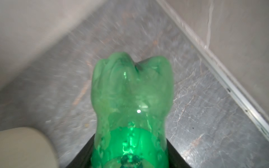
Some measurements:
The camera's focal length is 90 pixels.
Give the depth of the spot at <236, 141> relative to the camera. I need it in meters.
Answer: 0.175
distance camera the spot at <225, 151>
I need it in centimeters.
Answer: 17.6
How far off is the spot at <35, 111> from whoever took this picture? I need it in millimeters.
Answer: 246
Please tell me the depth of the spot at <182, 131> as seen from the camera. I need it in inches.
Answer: 7.5
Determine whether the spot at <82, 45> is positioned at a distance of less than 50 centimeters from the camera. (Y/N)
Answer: Y
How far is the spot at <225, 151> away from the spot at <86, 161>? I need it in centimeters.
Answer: 24.9
